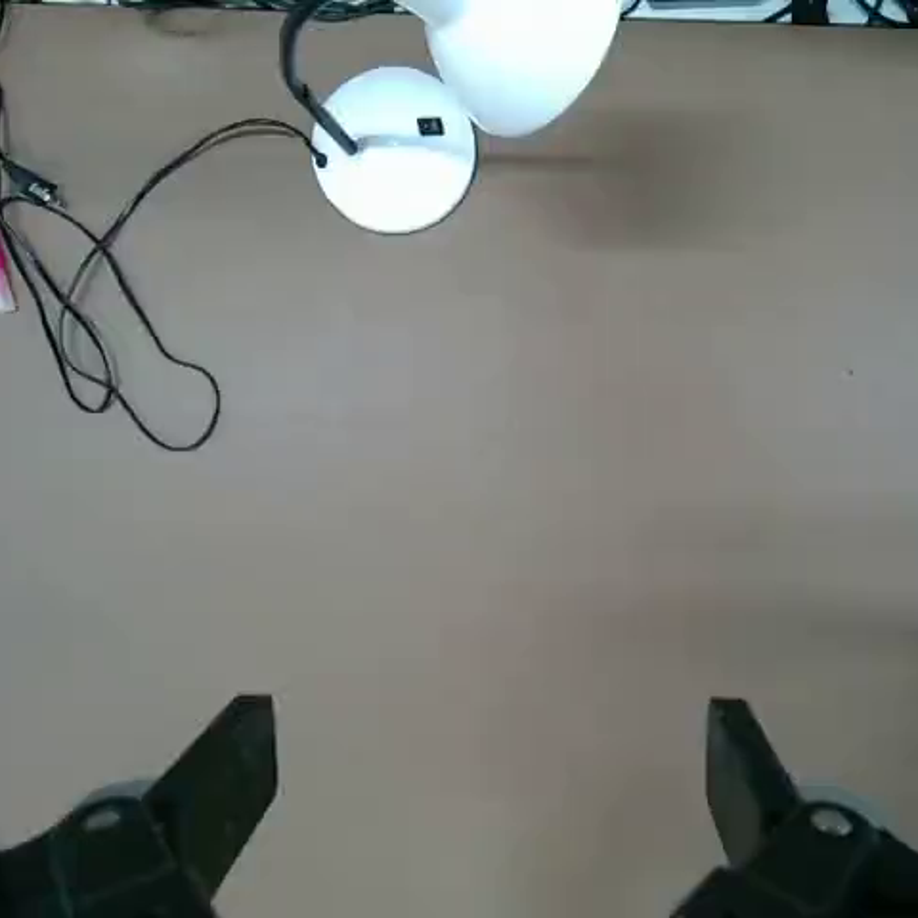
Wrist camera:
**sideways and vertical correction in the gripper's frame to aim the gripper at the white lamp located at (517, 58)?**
0.4 centimetres left, then 21.6 centimetres up

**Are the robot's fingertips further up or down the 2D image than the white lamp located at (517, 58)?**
Down

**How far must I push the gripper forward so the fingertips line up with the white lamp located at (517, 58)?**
About 21.4 centimetres

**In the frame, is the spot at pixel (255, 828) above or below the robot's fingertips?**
Below

